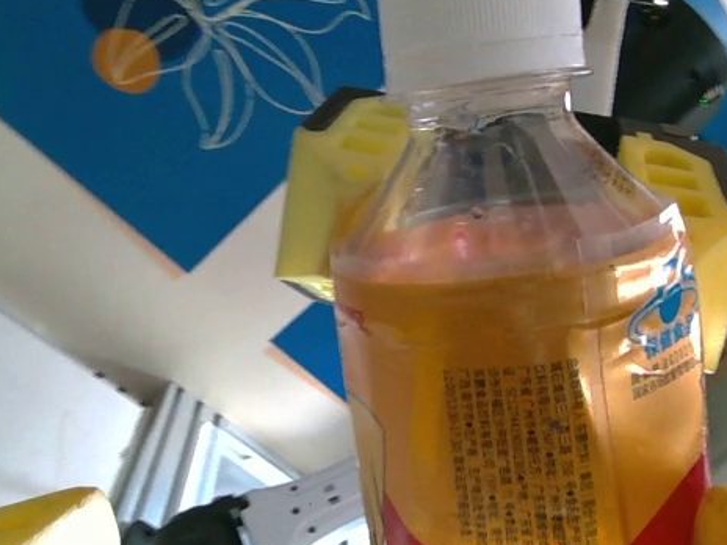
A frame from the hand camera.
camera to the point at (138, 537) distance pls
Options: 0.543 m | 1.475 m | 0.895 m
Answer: 0.543 m
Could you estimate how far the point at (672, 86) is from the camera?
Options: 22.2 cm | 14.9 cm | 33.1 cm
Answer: 22.2 cm
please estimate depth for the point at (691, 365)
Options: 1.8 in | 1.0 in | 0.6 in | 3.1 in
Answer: 3.1 in
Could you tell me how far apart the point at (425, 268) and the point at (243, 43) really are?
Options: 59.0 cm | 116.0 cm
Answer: 59.0 cm
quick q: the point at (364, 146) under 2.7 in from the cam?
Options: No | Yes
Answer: No
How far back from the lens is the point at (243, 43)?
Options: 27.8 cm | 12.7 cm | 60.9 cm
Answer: 60.9 cm
